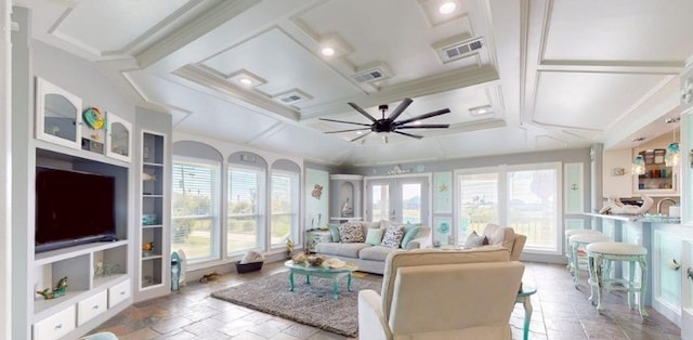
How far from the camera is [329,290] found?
4.70 m

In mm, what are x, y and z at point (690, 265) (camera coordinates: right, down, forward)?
(3097, 863, 3059)

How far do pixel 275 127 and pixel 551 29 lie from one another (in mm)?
4447

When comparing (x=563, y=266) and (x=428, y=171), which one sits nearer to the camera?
(x=563, y=266)

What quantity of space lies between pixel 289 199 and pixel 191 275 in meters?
2.76

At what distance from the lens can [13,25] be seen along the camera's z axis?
1.82 metres

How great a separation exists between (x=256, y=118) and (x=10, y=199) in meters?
5.12

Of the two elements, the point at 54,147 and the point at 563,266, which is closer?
the point at 54,147

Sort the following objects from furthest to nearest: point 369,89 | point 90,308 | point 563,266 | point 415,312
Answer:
point 563,266 > point 369,89 > point 90,308 > point 415,312

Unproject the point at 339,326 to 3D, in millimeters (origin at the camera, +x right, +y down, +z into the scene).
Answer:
(-71, 1589, 3449)

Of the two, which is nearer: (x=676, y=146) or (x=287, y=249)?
(x=676, y=146)

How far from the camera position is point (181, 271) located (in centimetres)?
496

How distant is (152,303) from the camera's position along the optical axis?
4160 millimetres

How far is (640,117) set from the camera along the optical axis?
4258 millimetres

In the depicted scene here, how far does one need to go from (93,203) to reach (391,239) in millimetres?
4324

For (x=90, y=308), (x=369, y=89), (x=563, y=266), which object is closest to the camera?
(x=90, y=308)

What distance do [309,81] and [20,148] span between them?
104 inches

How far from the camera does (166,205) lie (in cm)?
461

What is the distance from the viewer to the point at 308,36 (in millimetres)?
2938

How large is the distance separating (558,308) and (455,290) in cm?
270

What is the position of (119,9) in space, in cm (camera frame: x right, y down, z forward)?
(-163, -116, 245)

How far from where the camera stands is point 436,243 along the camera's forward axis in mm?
6199

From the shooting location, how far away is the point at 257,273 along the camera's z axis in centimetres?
589
